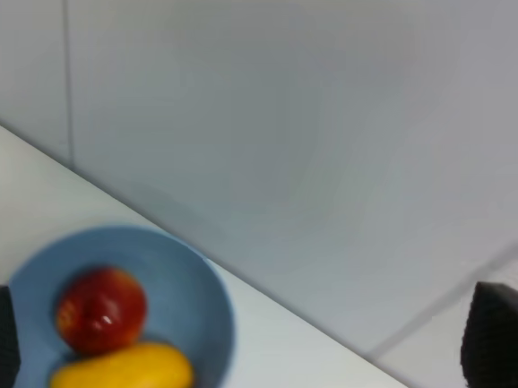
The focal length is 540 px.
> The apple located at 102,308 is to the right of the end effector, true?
No.
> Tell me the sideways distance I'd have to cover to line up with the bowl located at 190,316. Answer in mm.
Left 39 mm.
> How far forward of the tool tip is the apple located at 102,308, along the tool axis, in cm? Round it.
27 cm.
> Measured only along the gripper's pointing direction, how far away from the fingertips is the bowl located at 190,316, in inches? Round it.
12 in.
